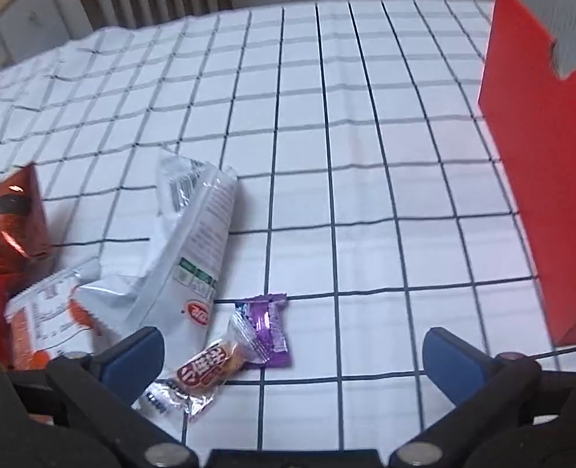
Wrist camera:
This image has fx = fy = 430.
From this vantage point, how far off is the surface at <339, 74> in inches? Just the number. 12.6
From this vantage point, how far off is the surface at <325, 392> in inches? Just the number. 7.0
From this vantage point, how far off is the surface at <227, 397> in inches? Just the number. 7.2
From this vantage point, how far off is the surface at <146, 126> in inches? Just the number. 12.3
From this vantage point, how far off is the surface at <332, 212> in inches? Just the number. 9.4
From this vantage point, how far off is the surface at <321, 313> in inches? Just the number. 7.9
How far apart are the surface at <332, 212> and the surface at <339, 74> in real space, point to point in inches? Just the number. 5.6
